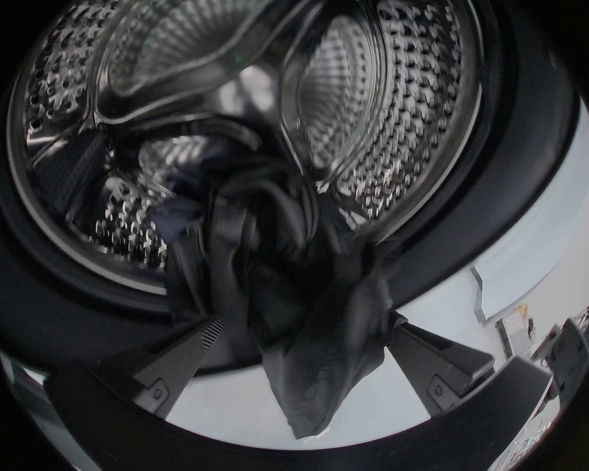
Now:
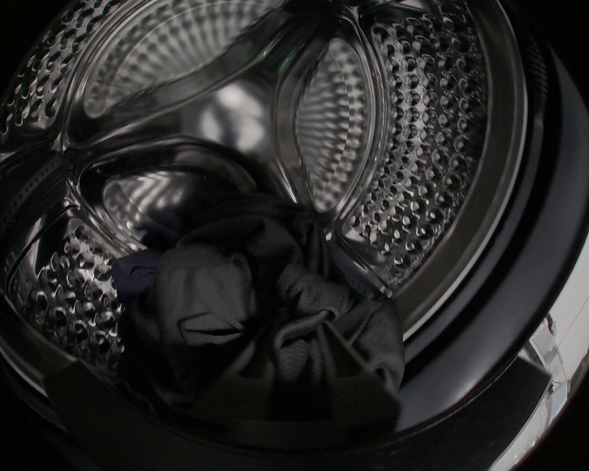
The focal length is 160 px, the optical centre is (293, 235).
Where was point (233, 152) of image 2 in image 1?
[245, 121]
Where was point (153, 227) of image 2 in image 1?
[180, 178]
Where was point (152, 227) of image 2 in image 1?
[179, 178]
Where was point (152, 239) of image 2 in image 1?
[180, 188]
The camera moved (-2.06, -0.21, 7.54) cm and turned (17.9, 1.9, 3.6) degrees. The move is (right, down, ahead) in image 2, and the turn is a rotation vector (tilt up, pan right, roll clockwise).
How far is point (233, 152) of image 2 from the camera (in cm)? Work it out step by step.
In image 1: (245, 121)
Lens distortion: too large to triangulate
Estimated depth ≈ 16.2 cm
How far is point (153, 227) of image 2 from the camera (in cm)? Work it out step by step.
In image 1: (180, 178)
Lens distortion: too large to triangulate
Estimated depth ≈ 18.1 cm
